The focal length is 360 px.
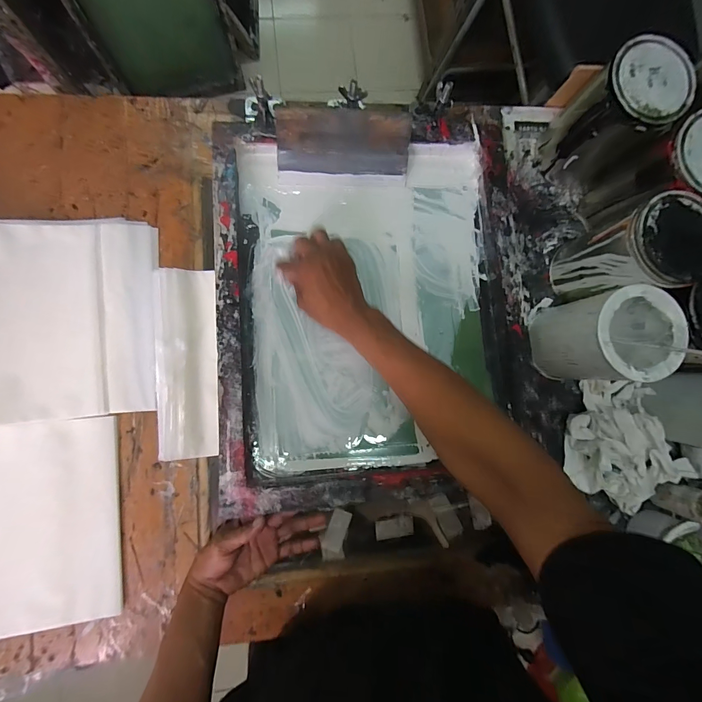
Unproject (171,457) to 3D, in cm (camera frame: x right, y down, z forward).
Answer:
(-22.9, 13.6, 45.4)

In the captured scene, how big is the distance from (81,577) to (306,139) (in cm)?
62.9

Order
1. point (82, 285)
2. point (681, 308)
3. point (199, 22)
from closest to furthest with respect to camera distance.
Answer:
point (681, 308)
point (82, 285)
point (199, 22)

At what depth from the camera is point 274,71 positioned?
128.0cm

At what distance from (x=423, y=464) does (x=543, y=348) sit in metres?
0.23

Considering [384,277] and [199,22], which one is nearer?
[384,277]

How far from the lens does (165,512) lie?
46.8 cm

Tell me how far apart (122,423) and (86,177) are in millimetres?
334

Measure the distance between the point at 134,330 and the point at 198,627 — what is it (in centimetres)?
36.6

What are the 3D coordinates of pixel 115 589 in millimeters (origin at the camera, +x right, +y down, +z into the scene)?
(-299, 303, 451)

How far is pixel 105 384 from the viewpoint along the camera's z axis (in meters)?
0.46

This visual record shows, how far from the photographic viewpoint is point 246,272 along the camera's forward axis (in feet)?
1.57

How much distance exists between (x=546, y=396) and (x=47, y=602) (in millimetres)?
716

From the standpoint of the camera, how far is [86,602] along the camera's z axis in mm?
445

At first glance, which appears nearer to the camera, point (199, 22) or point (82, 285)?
point (82, 285)

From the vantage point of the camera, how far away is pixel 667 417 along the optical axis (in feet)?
1.61

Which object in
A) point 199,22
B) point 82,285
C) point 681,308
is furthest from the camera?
point 199,22

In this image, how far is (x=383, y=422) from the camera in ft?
1.56

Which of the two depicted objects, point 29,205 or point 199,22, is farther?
point 199,22

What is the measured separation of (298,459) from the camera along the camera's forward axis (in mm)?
452

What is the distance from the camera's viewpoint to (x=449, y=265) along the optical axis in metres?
0.51

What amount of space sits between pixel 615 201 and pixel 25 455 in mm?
849

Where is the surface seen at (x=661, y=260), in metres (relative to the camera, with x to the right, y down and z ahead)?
(0.338, -0.099, 0.387)
